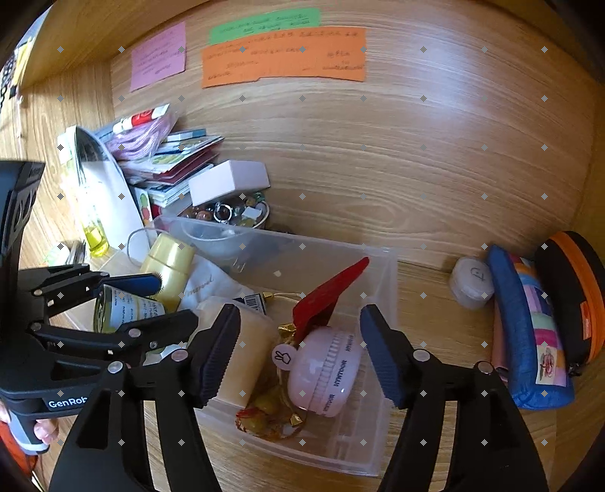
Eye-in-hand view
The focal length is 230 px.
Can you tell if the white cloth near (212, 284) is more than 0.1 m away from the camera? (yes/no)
Yes.

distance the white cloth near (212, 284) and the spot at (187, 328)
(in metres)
About 0.091 m.

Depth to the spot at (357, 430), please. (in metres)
About 0.134 m.

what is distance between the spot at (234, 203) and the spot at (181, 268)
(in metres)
About 0.112 m.

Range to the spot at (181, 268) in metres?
About 0.184 m.

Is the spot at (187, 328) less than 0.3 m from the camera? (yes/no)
Yes.

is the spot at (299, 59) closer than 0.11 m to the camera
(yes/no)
No.

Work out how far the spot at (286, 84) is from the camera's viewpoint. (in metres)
About 0.211 m.

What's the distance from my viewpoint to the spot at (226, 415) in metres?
About 0.144 m.

